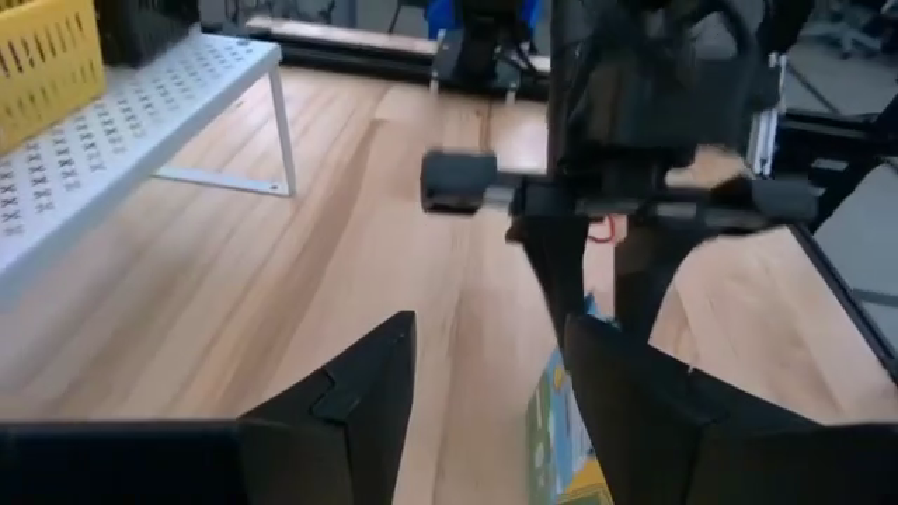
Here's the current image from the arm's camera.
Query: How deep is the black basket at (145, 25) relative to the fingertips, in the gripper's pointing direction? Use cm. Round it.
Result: 22 cm
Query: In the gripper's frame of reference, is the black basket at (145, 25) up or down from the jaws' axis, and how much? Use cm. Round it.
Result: up by 10 cm
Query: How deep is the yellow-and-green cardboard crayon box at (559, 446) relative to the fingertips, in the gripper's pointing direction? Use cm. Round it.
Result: 8 cm
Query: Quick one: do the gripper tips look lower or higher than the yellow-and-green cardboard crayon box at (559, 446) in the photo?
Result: higher
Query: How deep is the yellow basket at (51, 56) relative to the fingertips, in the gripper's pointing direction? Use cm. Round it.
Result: 15 cm
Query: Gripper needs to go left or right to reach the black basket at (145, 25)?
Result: left
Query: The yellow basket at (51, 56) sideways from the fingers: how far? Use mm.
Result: left by 211 mm
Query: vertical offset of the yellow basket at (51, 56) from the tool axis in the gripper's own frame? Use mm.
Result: up by 72 mm
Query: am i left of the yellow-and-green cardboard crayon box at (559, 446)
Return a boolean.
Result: true
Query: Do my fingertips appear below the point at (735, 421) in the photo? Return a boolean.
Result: false
